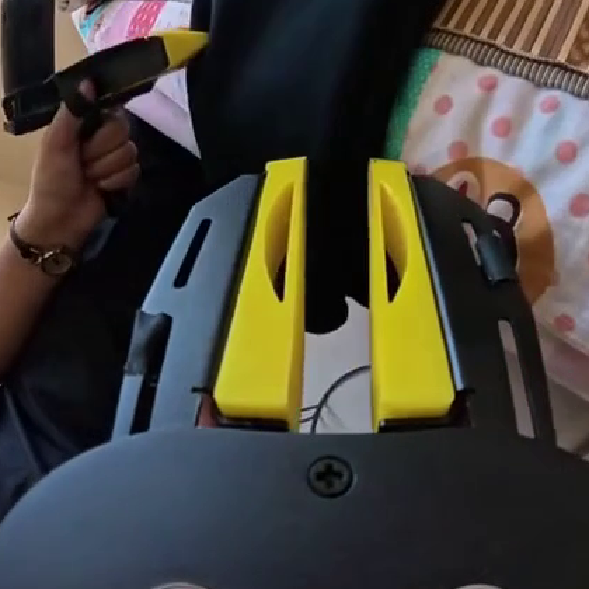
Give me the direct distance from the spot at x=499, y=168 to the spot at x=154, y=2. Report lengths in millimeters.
558
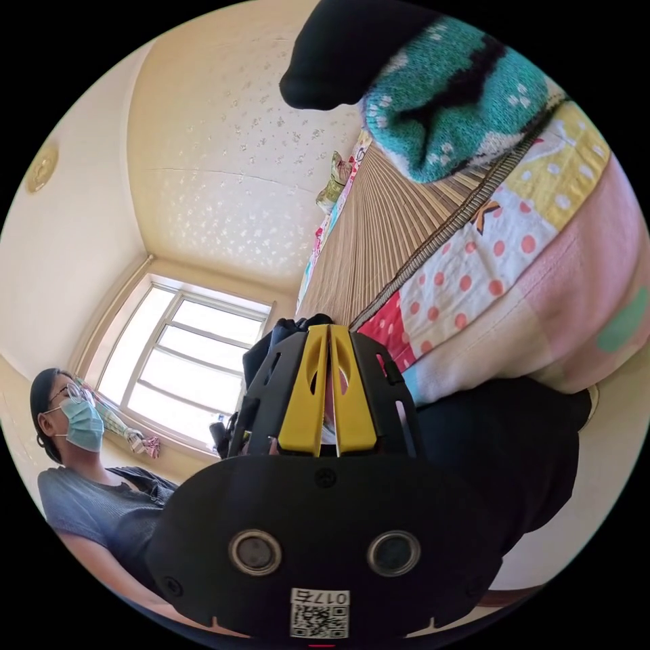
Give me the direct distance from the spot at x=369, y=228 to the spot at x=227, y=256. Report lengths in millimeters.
2737
